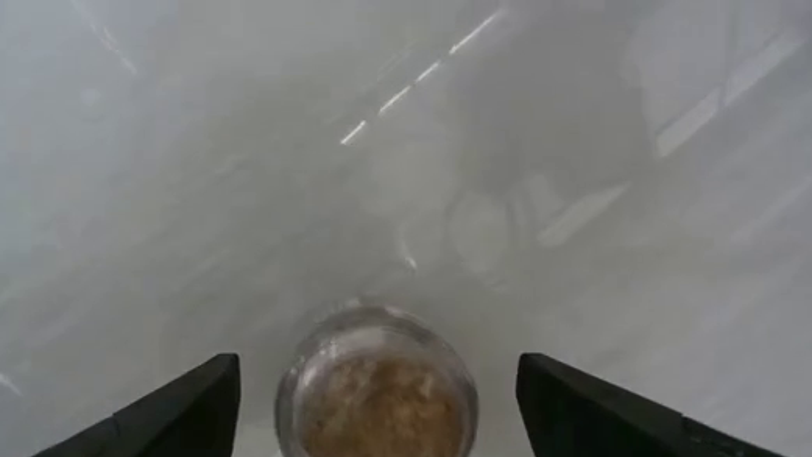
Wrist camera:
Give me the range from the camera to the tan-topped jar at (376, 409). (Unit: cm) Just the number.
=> 9.4
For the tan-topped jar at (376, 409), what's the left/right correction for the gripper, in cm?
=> 0.2 left
